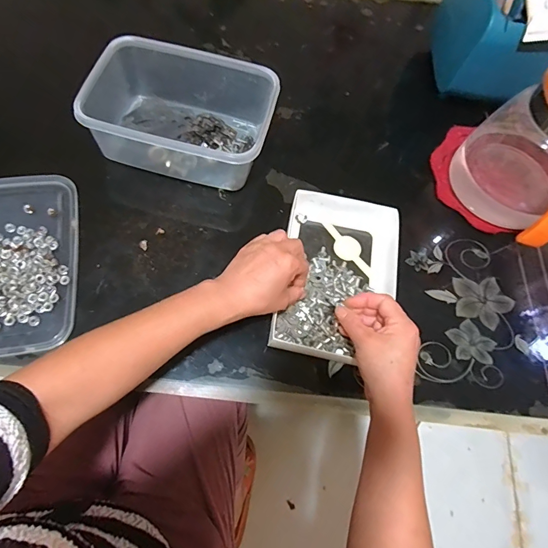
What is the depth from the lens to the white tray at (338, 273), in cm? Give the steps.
Edges: (352, 198), (324, 359)
True size across the line of sight ≈ 20.6 cm
Size in the image = √((352 - 324)² + (359 - 198)²) = 163 px
Focal length ≈ 380 px
Distance = focal length · true size / size in the image = 380 · 20.6 / 163 = 48.0 cm
